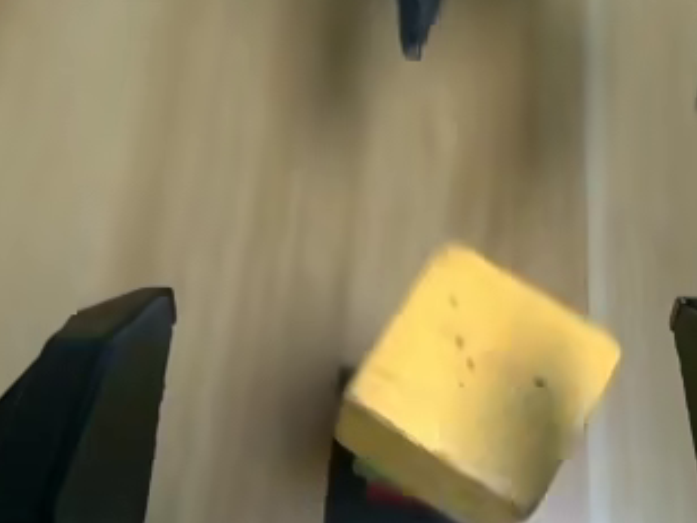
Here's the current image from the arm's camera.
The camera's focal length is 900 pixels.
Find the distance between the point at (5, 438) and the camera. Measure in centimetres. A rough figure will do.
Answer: About 9 cm from the camera.
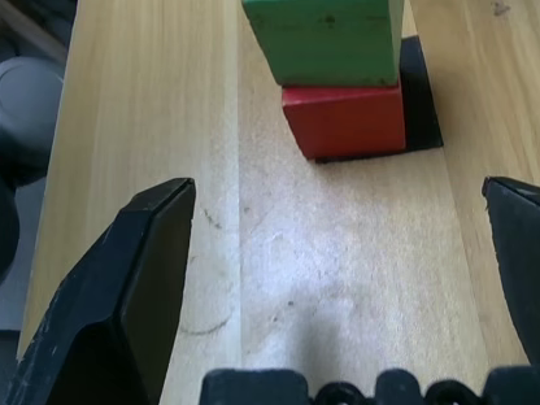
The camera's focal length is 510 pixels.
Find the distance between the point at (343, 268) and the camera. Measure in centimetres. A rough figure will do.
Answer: About 18 cm from the camera.
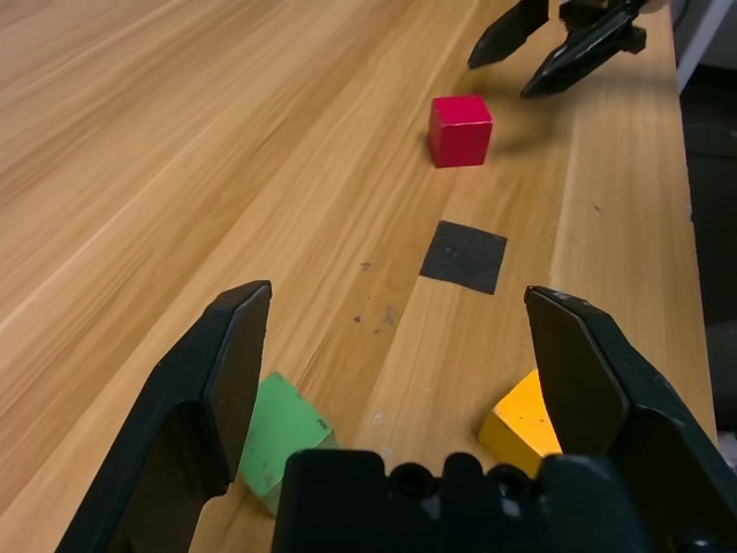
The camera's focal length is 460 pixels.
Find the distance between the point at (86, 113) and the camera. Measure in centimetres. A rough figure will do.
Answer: About 42 cm from the camera.
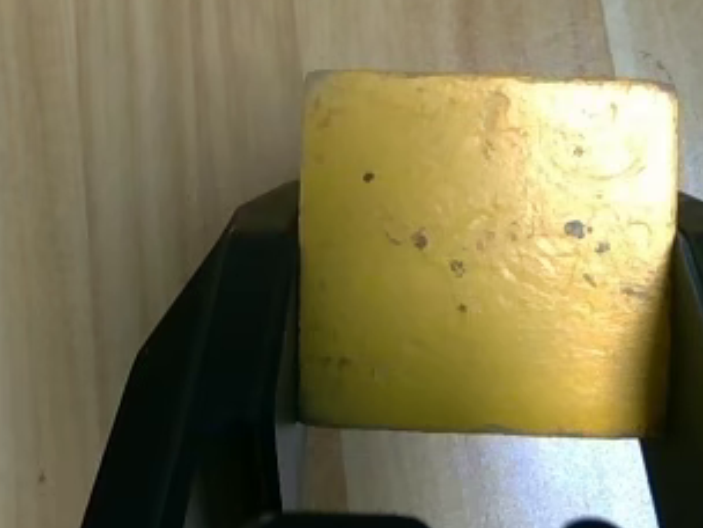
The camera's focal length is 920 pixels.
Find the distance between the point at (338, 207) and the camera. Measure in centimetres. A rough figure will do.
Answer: About 10 cm from the camera.
